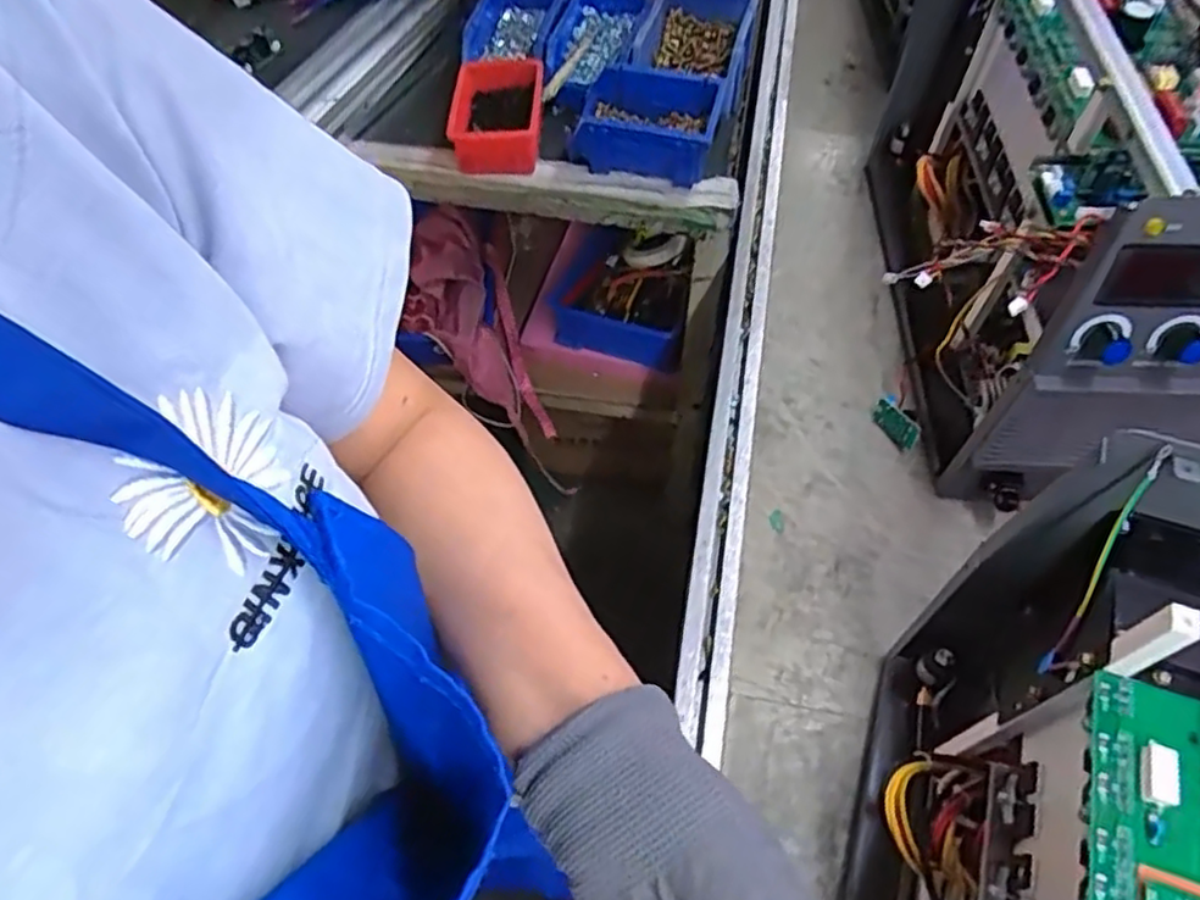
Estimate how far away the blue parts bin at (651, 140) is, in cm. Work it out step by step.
Opposite edges: (581, 113), (715, 136)
True size ≈ 15.3 cm
Apparent size = √((715 − 581)² + (136 − 113)²) = 136 px
Focal length ≈ 770 px
Distance from the camera = focal length × true size / apparent size = 770 × 15.3 / 136 = 86.6 cm
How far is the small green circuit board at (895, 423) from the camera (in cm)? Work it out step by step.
Opposite edges: (877, 402), (915, 444)
True size ≈ 5.2 cm
Apparent size = √((915 − 877)² + (444 − 402)²) = 57 px
Distance from the camera = focal length × true size / apparent size = 770 × 5.2 / 57 = 70.2 cm
